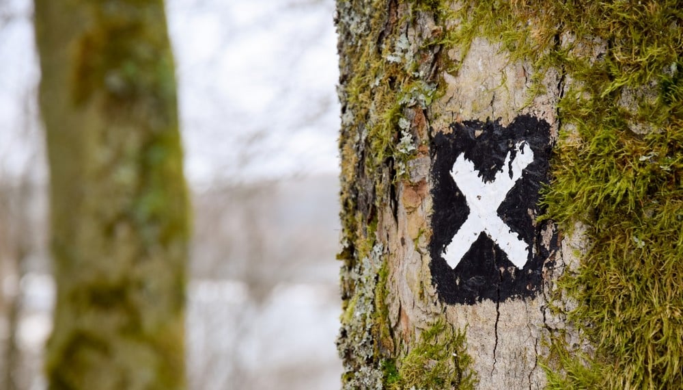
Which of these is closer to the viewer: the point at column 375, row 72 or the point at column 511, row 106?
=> the point at column 511, row 106
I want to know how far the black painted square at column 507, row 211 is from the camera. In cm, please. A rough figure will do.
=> 53 cm
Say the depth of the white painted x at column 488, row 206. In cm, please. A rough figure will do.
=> 54 cm
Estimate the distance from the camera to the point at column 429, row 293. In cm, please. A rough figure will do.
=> 57 cm
